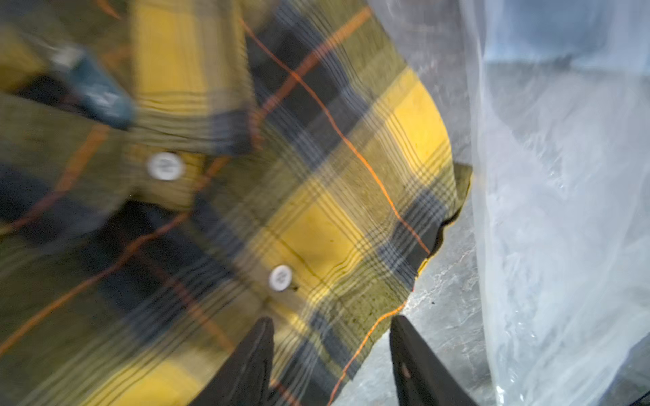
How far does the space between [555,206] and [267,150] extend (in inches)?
10.38

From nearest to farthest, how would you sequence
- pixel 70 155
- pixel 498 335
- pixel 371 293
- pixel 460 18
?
pixel 70 155 → pixel 371 293 → pixel 460 18 → pixel 498 335

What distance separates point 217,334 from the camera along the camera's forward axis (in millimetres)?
109

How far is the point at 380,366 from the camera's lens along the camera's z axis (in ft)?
0.56

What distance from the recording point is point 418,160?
0.453 feet

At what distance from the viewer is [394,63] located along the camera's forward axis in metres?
0.13

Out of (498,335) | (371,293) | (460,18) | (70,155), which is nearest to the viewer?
(70,155)

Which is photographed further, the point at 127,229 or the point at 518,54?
the point at 518,54

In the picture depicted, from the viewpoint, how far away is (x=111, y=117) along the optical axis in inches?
4.06

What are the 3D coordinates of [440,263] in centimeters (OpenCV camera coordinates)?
(9.1, 4.8, 18.2)

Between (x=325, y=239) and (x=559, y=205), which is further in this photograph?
(x=559, y=205)

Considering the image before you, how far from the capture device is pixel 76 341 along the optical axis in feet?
0.31

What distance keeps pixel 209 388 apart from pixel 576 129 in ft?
1.08

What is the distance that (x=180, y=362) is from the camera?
0.11 m

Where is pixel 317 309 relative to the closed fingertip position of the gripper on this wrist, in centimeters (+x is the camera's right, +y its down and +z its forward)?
(-0.5, 0.6, 3.1)

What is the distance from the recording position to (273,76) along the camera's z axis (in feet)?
0.37

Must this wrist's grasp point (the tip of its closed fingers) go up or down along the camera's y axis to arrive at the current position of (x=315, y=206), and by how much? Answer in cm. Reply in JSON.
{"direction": "up", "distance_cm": 4.7}

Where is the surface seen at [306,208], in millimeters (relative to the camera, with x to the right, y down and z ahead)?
(-10, 4, 119)

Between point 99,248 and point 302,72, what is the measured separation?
0.12 meters

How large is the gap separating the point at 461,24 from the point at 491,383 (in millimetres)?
283

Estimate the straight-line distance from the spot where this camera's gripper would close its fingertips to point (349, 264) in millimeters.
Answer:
39

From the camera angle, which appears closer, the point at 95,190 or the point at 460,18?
the point at 95,190

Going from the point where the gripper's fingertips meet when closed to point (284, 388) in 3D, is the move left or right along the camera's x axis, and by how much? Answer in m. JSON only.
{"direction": "left", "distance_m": 0.021}

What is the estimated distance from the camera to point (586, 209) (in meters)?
0.22

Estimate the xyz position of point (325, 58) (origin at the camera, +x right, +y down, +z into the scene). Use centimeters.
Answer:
(-0.1, -6.9, 11.8)

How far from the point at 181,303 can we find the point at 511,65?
28.5 cm

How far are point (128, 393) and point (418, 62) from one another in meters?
0.24
